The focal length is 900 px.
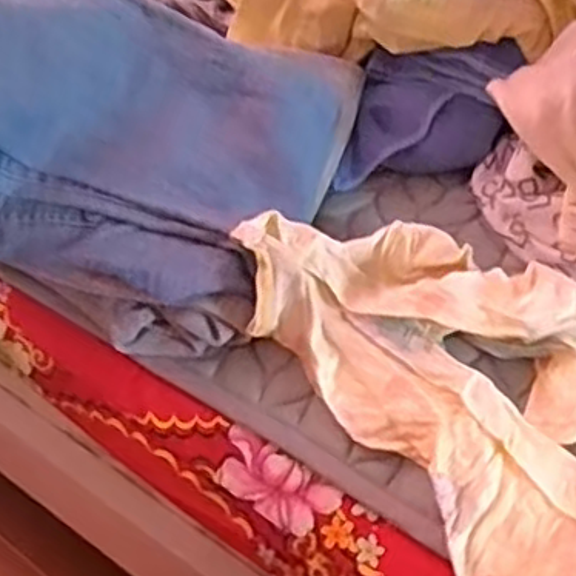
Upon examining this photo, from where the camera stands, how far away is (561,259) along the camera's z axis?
55.8cm

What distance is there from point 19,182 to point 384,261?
234 millimetres

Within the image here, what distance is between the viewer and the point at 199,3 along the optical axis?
28.40 inches

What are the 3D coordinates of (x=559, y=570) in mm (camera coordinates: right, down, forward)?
(131, 137, 430)

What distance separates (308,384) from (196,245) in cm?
10.6

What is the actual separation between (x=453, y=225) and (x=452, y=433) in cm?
17.6

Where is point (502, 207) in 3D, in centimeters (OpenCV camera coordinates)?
(13.7, -5.1, 57.9)

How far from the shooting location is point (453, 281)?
513mm

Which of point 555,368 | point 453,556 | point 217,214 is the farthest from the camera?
point 217,214

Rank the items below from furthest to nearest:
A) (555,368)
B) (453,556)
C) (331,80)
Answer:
(331,80) → (555,368) → (453,556)

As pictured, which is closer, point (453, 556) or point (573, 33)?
point (453, 556)

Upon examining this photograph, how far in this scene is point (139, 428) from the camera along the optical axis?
541 mm

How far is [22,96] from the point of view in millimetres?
558

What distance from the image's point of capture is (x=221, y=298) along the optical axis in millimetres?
525

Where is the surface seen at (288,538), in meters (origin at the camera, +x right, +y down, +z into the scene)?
(0.000, 0.139, 0.496)

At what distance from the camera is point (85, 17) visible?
1.903ft

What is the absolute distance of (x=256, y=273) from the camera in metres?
0.503

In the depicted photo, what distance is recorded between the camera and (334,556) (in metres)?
0.482

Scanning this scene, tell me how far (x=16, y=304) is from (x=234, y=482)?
19.7 cm

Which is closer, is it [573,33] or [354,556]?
[354,556]

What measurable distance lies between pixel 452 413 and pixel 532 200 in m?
0.161

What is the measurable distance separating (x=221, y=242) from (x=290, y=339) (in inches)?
2.80

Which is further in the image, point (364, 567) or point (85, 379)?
point (85, 379)
